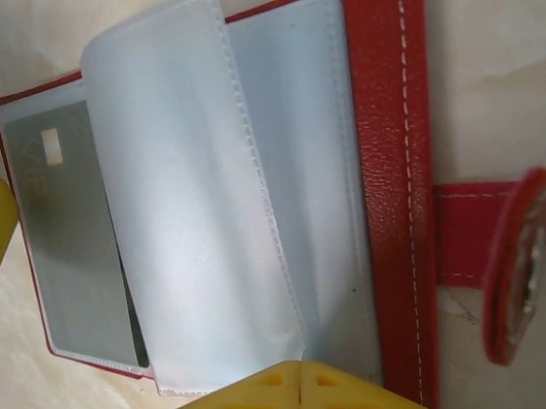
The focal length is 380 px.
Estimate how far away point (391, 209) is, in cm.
7.9
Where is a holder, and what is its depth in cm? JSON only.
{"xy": [386, 194], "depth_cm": 7.9}
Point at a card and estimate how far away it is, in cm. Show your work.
Pixel: (71, 233)
Edge pixels: (35, 90), (101, 367)
Size in the image = √((101 - 35)² + (367 - 90)²) = 285 px
True size ≈ 9.9 cm
Depth = focal length · true size / size in the image = 380 · 9.9 / 285 = 13.2 cm
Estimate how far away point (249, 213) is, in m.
0.091
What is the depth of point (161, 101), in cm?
9.0
